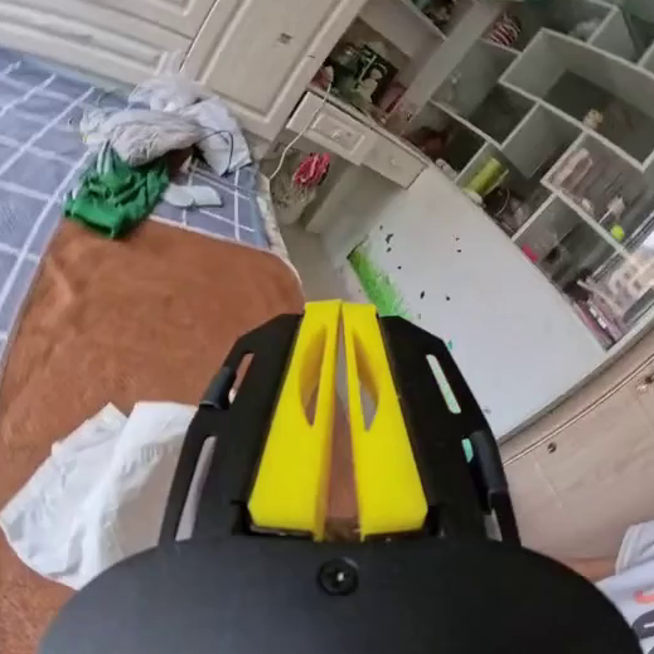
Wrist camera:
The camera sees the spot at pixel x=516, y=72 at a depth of 183.7 centimeters.
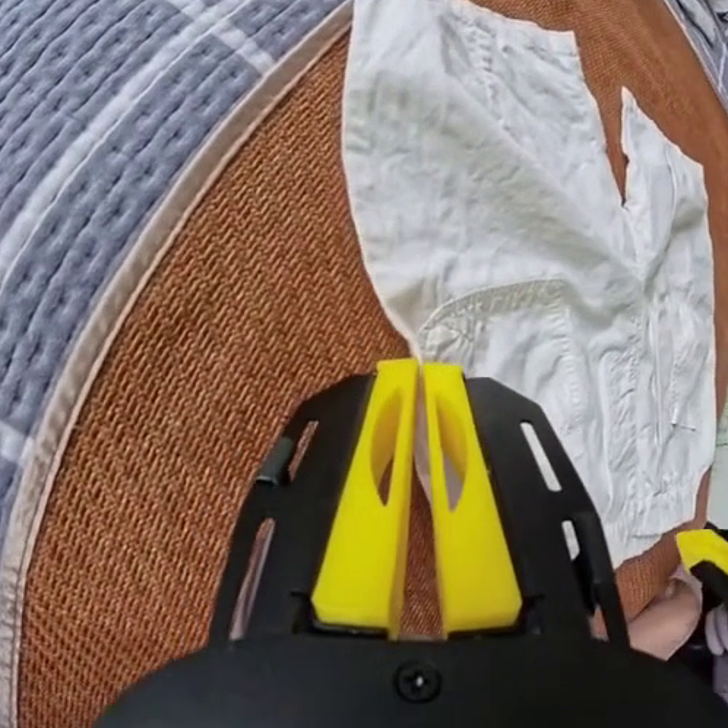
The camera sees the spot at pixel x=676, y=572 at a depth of 44.3 centimeters.
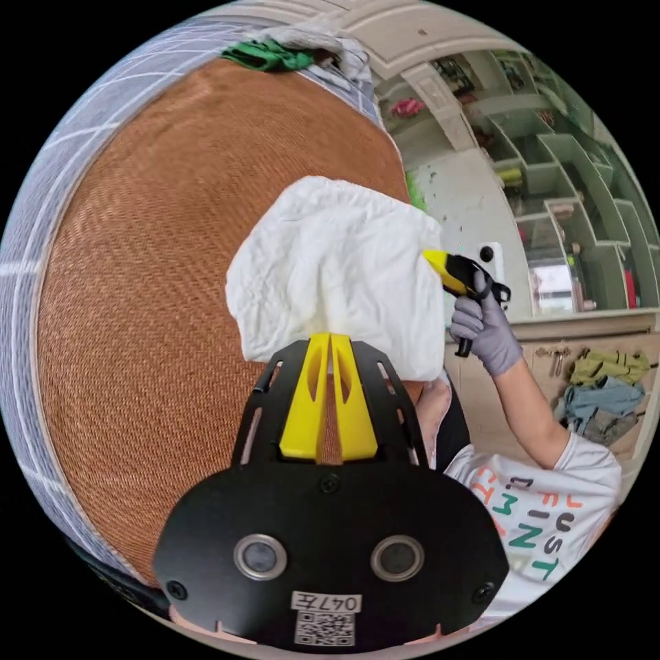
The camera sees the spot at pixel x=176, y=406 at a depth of 14.1 centimeters.
